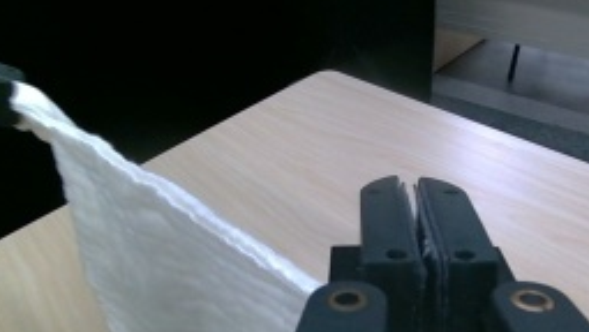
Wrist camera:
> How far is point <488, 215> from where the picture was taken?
About 43.4 cm from the camera.
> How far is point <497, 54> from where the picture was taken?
About 197.0 cm from the camera.
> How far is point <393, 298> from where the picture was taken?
About 7.6 cm from the camera.
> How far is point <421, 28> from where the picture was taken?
About 141.8 cm from the camera.
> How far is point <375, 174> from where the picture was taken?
About 52.2 cm from the camera.
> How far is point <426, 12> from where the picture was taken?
About 141.2 cm from the camera.
